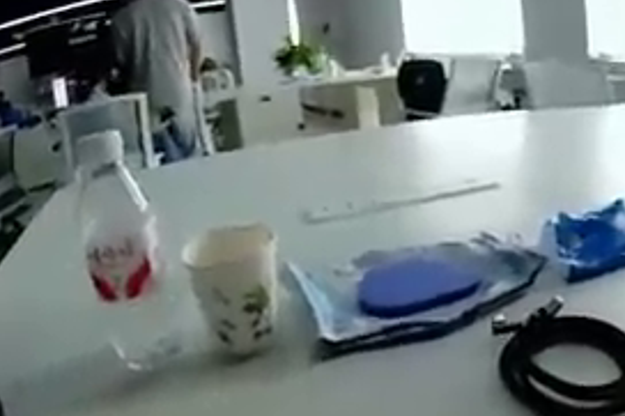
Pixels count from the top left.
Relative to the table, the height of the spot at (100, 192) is 13.9 cm.
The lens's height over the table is 20.7 cm.
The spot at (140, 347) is 2.1 cm above the table.
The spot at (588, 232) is 1.9 cm above the table.
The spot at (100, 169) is 15.4 cm above the table.
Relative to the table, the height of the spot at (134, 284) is 7.4 cm.
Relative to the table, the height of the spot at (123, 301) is 6.3 cm.
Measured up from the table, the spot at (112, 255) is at 9.8 cm.
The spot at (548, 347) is 0.0 cm above the table.
